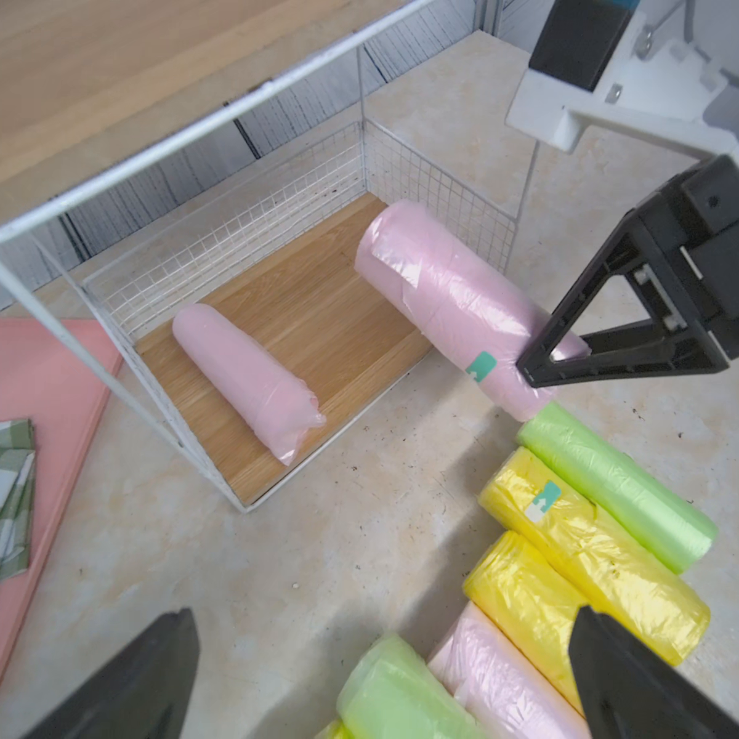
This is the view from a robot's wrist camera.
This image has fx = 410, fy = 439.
Q: If the pale pink roll located at (x=272, y=398) were pushed farther away from the gripper in the camera view, which side of the gripper would it end up on, left or right?
a. right
b. left
A: b
Q: Coming at the green roll located at (x=662, y=521) from the side opposite the pale pink roll located at (x=272, y=398): is that the right or left in the camera image?
a. right
b. left
A: a
Q: Which way, right or left, should a helper shove the green roll located at (x=662, y=521), as seen by the camera, so the gap between it and the gripper shrinks?
a. left
b. right
A: a
